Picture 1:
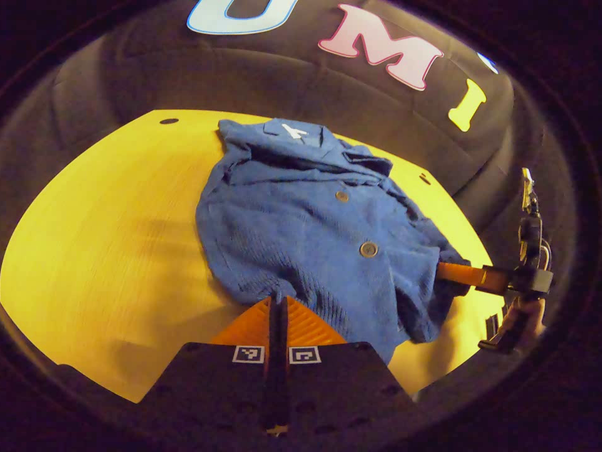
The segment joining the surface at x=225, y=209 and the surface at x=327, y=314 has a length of 14.3 cm.
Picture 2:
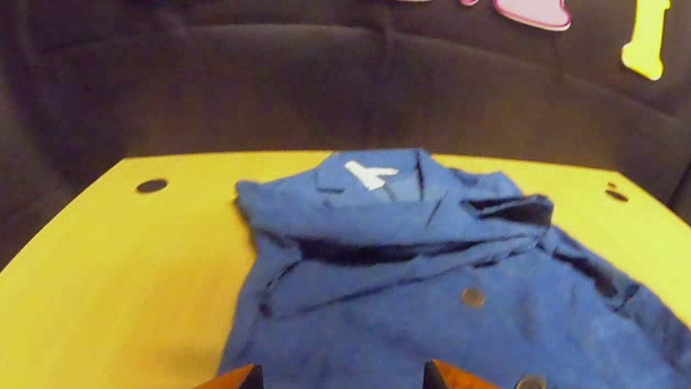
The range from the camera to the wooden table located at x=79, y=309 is 22.7 cm.
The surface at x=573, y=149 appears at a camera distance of 56.9 cm.
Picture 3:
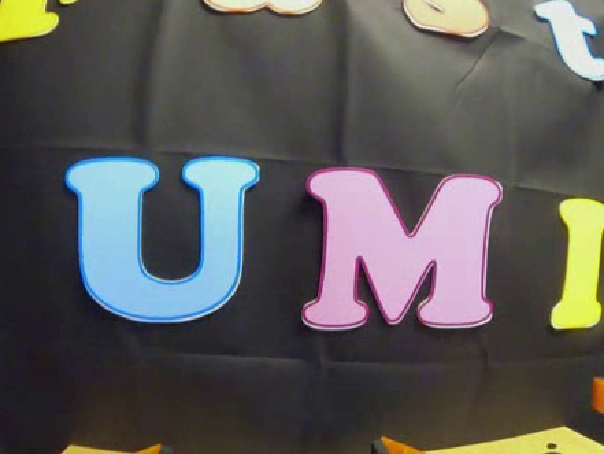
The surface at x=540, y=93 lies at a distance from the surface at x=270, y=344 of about 73.1 cm.
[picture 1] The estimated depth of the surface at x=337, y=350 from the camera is 6.7 cm.
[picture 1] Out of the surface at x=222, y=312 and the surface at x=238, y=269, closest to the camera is the surface at x=222, y=312.
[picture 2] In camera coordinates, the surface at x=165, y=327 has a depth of 22.4 cm.
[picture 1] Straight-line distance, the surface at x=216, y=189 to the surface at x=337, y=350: 21.1 cm.
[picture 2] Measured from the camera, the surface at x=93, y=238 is 32.9 cm away.
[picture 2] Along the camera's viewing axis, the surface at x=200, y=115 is 52.5 cm out.
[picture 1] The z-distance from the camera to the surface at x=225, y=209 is 18.7 cm.
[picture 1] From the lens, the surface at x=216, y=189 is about 21.0 cm away.
